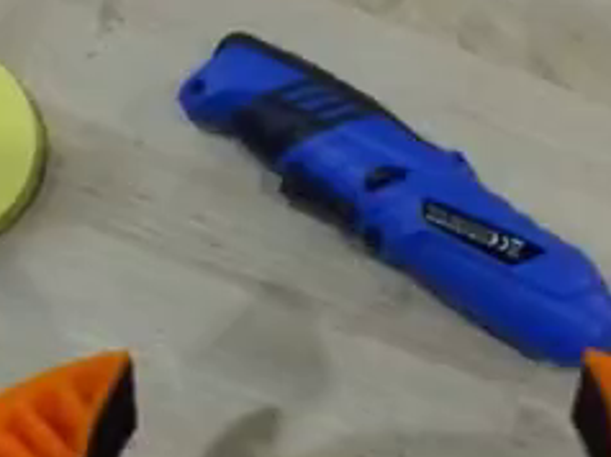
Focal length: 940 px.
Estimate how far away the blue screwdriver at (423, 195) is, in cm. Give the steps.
Real size ≈ 5.3 cm
Edges: (381, 257), (454, 152)
Apparent size = sqrt((454 - 381)^2 + (257 - 152)^2) = 128 px
Depth = focal length * real size / apparent size = 940 * 5.3 / 128 = 38.9 cm
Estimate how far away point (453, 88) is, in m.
0.425
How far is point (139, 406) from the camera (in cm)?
39.9
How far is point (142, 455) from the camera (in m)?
0.397
